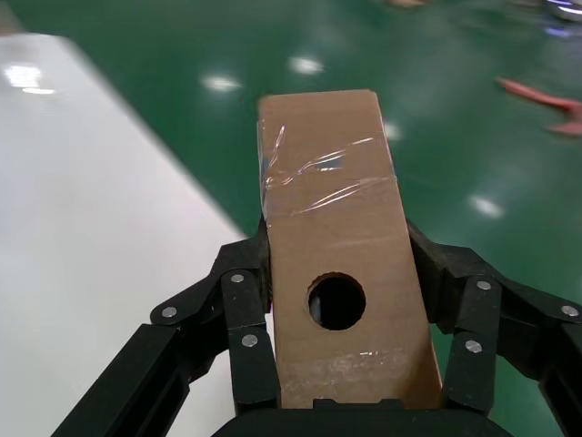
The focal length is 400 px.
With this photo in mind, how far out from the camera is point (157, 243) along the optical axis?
658 millimetres

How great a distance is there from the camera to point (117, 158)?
2.452ft

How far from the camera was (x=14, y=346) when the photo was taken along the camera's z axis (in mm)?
523

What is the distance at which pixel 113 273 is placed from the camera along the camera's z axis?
0.612 metres

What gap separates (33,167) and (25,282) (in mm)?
225

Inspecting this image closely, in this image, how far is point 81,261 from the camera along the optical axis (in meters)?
0.613

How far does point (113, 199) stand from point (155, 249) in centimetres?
12.5

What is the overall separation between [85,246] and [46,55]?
49.6 centimetres

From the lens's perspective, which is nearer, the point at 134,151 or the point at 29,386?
the point at 29,386

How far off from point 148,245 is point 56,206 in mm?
164

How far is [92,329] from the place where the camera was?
0.558m

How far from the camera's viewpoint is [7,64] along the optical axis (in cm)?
82.0

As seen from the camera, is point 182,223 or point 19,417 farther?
point 182,223

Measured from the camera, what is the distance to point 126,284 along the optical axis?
1.990 feet

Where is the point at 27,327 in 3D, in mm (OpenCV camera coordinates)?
(-350, 145, 541)

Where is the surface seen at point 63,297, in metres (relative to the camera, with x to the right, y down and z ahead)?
(-0.324, 0.112, 0.577)

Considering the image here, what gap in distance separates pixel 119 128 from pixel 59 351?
17.17 inches

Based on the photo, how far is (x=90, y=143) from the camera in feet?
2.474

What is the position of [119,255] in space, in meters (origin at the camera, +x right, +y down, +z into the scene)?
(-0.267, 0.058, 0.633)

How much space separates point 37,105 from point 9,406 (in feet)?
1.793
